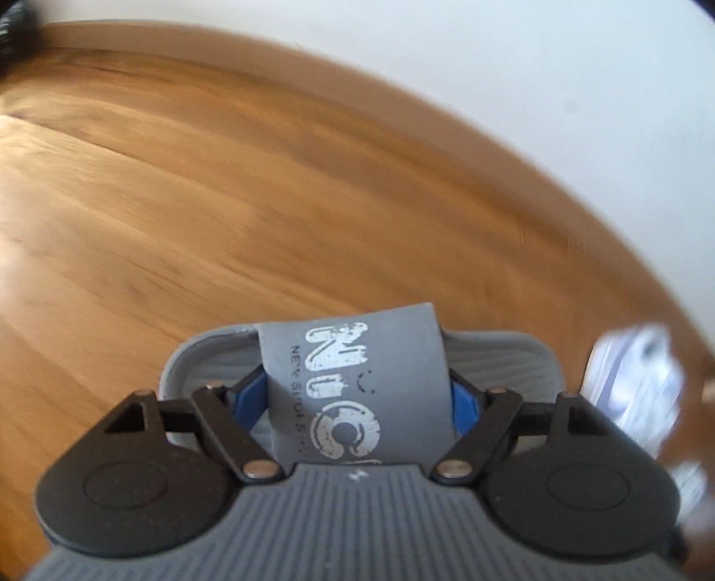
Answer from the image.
Where in the image can you see a grey slide sandal?

(352, 371)

Where in the image do you see a wooden floor, and how far from the camera (in inches)?

(223, 201), 10 inches

Tell me how far it is between pixel (477, 34) and pixel (495, 167). Report lengths in inches. Roughly is fine.

Approximately 6 inches

